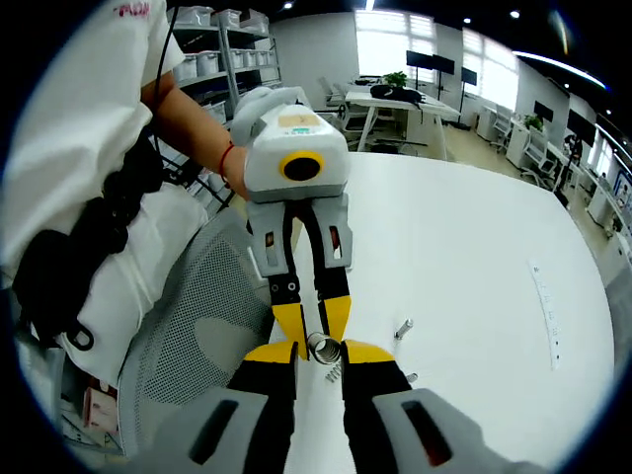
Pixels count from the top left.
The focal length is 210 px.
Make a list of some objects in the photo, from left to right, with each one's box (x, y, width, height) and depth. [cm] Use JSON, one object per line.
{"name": "gray mesh chair", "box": [118, 209, 156, 247], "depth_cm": 27.8}
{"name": "white office desk", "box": [346, 90, 114, 70], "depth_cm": 221.5}
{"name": "black bag", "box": [370, 85, 55, 22], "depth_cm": 159.7}
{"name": "green potted plant", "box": [383, 71, 24, 17], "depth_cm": 202.6}

